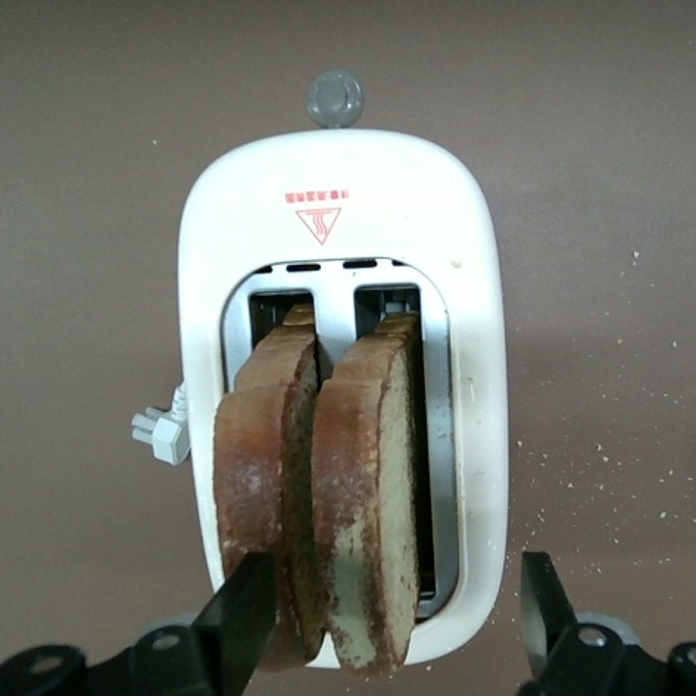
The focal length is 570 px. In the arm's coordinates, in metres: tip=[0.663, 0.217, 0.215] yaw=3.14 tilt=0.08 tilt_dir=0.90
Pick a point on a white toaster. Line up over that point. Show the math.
White toaster: pixel (465, 295)
Where the gripper would land: (400, 563)
Offset right in the picture ~ 0.021 m
Offset up in the picture ~ 0.078 m
Picture right, in the arm's axes = (cos(yaw), sin(yaw)) = (cos(3.14), sin(3.14)) = (-1.000, 0.002)
Picture up, in the arm's axes = (-sin(yaw), cos(yaw)) = (-0.002, -1.000)
Move = offset right * picture right + offset up * picture up = 0.021 * (-1.000, 0.002) + 0.078 * (-0.002, -1.000) = (-0.021, -0.078) m
Target = tip + move = (0.663, 0.217) + (-0.021, -0.078) = (0.642, 0.139) m
Length of the move = sqrt((-0.021)**2 + (-0.078)**2) = 0.081 m
Lined up before moving (within 0.02 m)? 0.081 >= 0.02, so no
